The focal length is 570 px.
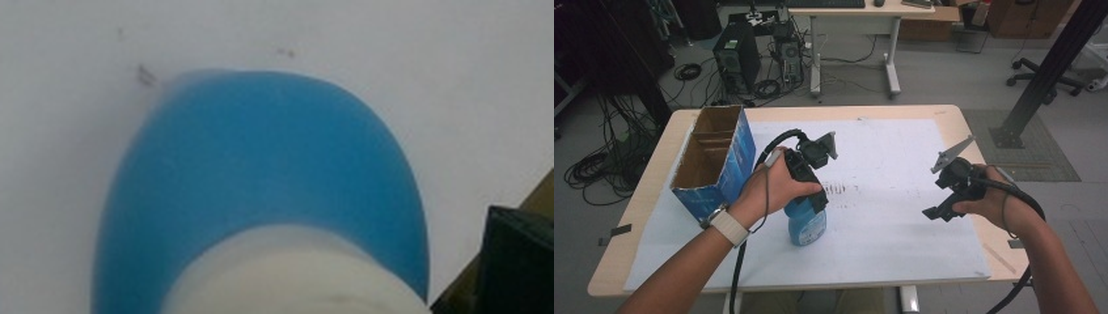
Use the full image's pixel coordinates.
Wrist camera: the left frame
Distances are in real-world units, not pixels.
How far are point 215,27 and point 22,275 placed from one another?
0.14 metres

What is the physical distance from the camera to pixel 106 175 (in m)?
0.24

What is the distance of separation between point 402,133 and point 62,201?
5.83 inches

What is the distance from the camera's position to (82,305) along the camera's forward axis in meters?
0.24

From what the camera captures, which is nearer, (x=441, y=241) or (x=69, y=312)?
(x=69, y=312)

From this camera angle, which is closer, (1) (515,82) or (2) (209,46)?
(2) (209,46)

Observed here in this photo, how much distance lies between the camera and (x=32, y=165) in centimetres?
22.9

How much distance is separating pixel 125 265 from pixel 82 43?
0.17 metres

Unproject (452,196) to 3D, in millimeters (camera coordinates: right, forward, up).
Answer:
(74, 266, -18)

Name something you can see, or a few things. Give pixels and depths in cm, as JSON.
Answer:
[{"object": "bottle", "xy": [260, 175], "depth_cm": 7.9}]

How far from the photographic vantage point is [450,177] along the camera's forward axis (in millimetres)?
265

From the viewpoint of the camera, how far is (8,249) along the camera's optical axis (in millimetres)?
231

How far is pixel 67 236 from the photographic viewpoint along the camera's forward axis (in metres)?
0.23

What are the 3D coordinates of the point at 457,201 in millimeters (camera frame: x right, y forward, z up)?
(77, 267, -20)

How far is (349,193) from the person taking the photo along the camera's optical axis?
0.271 ft

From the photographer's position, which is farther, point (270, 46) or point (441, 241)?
point (441, 241)

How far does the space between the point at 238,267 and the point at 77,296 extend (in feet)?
0.67

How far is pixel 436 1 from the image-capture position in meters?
0.25
